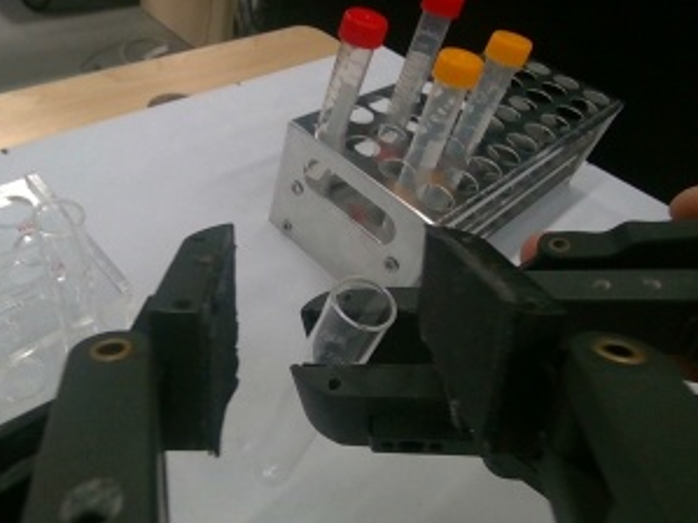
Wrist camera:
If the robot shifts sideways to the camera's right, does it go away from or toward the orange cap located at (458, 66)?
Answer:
toward
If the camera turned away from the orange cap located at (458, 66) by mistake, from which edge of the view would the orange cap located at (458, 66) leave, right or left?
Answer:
right
